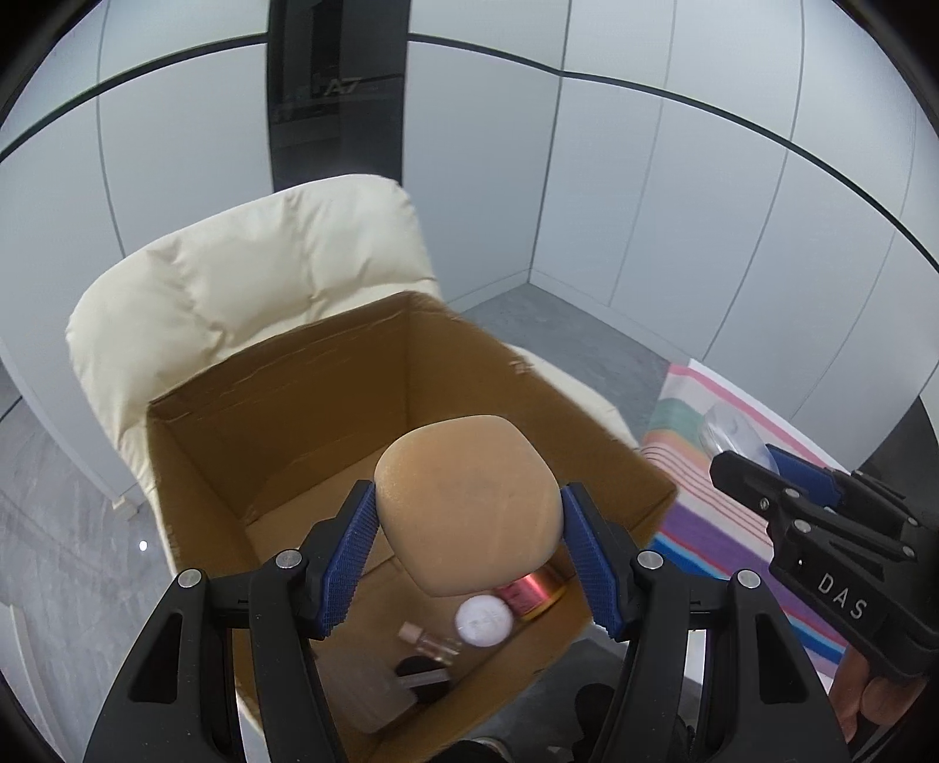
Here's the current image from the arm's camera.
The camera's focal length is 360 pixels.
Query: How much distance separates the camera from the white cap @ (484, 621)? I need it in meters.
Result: 0.303 m
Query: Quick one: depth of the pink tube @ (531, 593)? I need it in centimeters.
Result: 31.2 cm
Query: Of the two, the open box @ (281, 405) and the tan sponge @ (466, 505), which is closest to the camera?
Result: the tan sponge
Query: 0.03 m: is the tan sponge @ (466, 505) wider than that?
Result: yep
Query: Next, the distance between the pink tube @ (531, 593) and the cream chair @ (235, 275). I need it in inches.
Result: 19.3 in
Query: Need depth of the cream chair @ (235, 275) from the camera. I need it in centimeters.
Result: 35.9 cm
